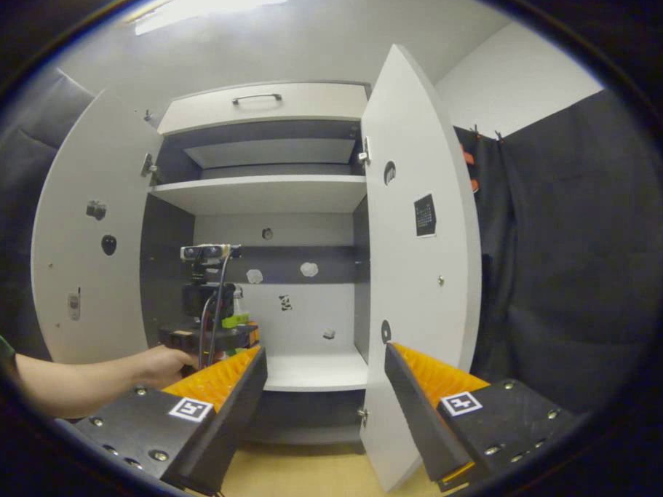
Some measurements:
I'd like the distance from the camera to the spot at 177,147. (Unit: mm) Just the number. 472
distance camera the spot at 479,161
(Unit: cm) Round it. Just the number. 90
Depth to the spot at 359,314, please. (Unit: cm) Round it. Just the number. 61
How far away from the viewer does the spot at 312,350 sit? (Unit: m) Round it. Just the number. 0.65
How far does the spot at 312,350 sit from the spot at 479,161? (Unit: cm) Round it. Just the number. 117
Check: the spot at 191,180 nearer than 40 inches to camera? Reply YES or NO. YES
